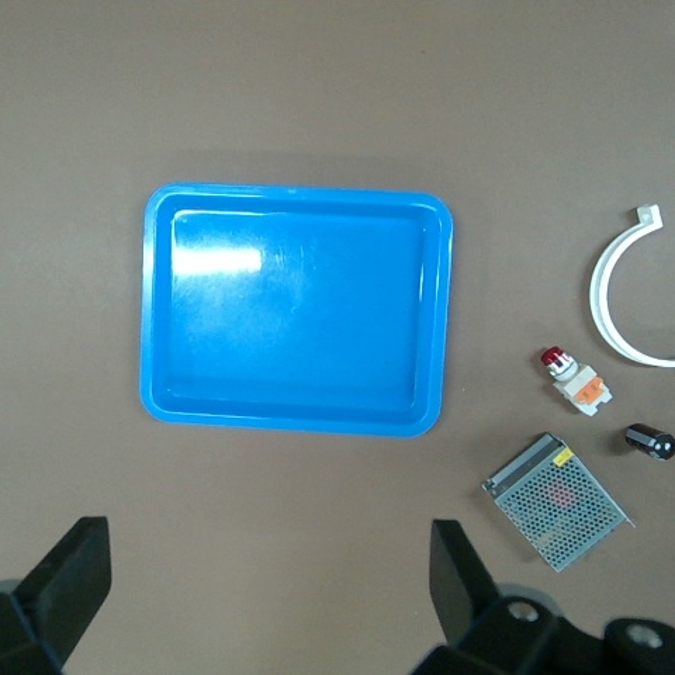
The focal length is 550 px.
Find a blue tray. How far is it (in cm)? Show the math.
Pixel: (294, 301)
Edge pixels: (143, 300), (447, 316)
Apparent span = sqrt((447 - 143)^2 + (316 - 300)^2) = 304 px
Actual span: about 33.4 cm
Distance = focal length * actual span / apparent span = 550 * 33.4 / 304 = 60.4 cm
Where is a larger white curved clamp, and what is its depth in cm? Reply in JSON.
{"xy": [647, 214], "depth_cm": 58.5}
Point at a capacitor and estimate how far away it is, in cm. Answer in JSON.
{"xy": [657, 443], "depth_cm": 57.0}
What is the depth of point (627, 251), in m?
0.605
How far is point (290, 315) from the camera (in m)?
0.624
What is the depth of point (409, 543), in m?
0.640
